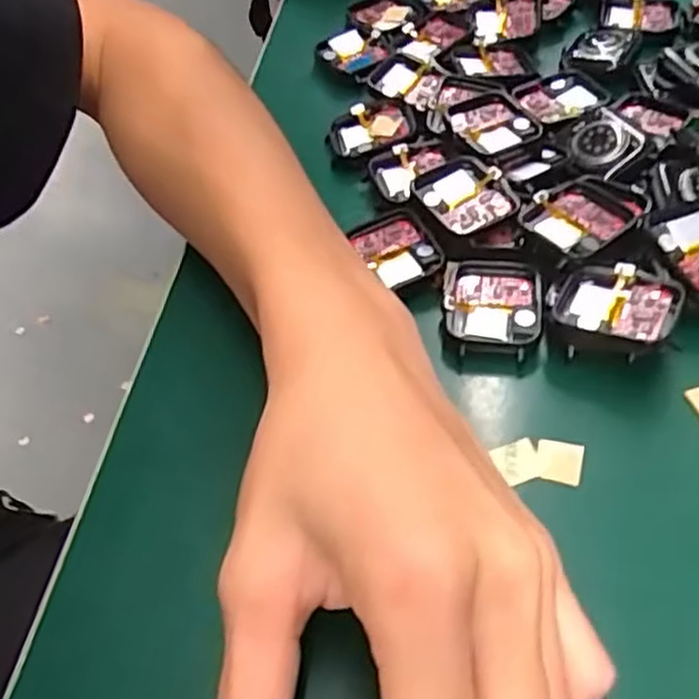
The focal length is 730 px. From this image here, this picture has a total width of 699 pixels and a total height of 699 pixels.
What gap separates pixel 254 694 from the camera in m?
0.184

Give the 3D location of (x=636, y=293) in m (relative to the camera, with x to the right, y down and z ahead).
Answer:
(0.108, -0.021, 0.278)

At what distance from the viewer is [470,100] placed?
36.2 cm

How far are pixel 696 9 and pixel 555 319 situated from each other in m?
0.255

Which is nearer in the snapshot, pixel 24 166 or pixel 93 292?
pixel 24 166

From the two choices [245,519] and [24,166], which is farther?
[24,166]

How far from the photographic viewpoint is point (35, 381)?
1.256 meters

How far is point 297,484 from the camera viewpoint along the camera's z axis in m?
0.197

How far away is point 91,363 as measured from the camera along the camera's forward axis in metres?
1.284

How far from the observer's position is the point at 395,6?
1.459ft

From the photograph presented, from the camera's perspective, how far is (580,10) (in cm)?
42.6

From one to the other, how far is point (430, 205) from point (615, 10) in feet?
0.655

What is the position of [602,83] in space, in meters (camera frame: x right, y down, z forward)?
(0.130, -0.137, 0.376)

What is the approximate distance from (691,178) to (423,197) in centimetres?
11.2

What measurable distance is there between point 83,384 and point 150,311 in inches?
7.32

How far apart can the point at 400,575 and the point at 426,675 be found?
0.021 meters

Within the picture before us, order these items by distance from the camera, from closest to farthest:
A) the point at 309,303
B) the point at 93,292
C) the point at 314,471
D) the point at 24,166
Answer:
the point at 314,471, the point at 309,303, the point at 24,166, the point at 93,292

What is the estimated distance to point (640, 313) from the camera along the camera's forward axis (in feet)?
0.889

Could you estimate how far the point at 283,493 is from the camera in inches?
7.80

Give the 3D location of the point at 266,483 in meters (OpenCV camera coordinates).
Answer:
(-0.023, 0.037, 0.203)

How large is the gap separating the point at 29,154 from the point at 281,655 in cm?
27.0

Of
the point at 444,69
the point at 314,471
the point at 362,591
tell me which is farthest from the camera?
the point at 444,69

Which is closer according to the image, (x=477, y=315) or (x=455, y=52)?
(x=477, y=315)
